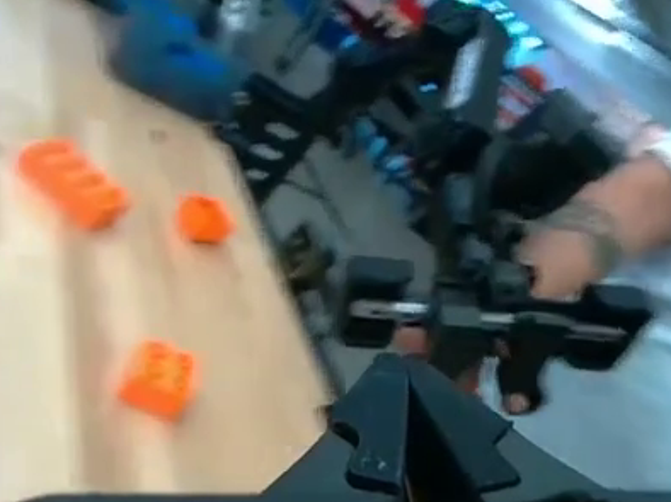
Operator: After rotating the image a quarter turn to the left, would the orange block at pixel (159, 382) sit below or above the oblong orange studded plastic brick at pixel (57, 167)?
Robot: Above
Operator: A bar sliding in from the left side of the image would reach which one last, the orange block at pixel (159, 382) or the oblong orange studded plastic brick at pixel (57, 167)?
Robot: The orange block
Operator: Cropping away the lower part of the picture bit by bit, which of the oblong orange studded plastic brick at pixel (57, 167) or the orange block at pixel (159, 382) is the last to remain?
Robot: The oblong orange studded plastic brick
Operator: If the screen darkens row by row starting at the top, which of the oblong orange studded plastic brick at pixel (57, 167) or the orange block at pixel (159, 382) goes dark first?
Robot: The oblong orange studded plastic brick
